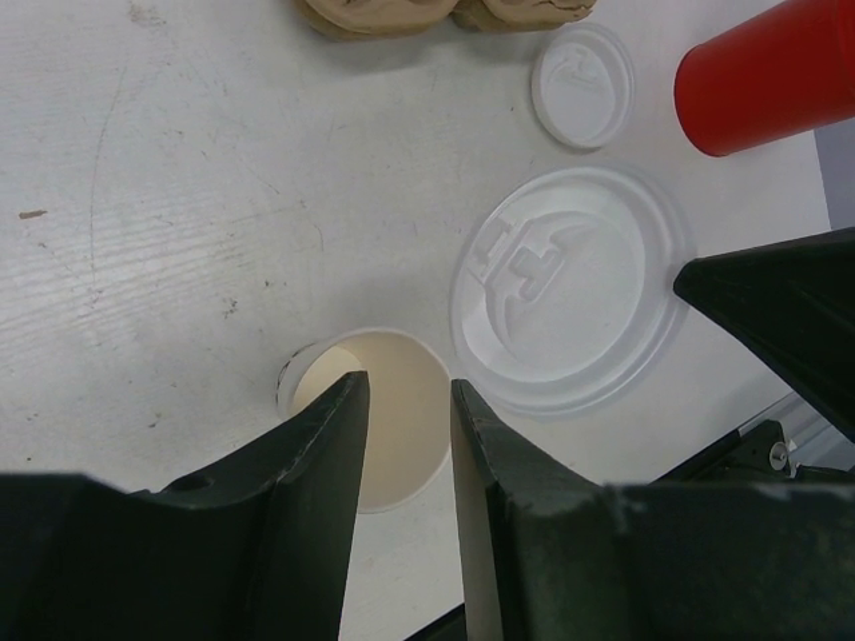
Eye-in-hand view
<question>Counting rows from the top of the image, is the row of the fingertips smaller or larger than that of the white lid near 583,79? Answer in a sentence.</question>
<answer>The row number is larger for the fingertips.</answer>
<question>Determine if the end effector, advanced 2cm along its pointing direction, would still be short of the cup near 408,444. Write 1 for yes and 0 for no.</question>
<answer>1</answer>
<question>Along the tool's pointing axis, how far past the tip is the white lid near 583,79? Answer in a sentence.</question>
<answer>Ignoring sideways offset, the white lid near 583,79 is ahead of the fingertips along the gripper's axis by 33.6cm.</answer>
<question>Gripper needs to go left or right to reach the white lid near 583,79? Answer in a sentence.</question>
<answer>The side of the gripper that the white lid near 583,79 is on is the right.</answer>
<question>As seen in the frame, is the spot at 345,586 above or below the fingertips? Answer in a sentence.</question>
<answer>In the frame, the spot at 345,586 is below the fingertips.</answer>
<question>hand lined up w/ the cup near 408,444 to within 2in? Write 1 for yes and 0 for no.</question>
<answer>0</answer>
